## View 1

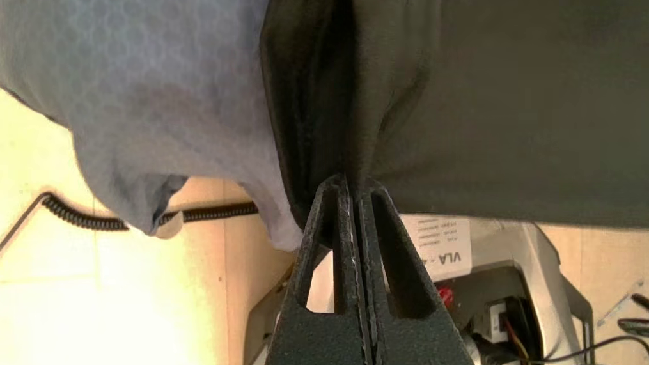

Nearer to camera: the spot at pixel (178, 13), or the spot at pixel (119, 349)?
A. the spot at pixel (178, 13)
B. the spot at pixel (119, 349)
A
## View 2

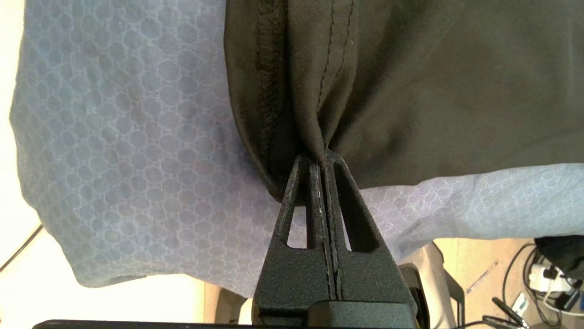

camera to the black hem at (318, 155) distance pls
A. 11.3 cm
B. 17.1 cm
A
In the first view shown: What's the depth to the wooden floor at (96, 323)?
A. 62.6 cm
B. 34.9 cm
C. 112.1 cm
A
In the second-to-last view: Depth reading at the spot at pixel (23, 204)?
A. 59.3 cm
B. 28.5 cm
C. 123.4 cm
A
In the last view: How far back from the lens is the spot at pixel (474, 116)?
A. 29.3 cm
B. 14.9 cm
B
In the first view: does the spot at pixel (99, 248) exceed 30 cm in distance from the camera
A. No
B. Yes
B
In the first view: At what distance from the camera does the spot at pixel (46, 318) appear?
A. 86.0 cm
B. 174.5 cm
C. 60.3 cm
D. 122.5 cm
C
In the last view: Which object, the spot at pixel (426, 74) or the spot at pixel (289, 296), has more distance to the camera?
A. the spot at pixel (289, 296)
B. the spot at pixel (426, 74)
B
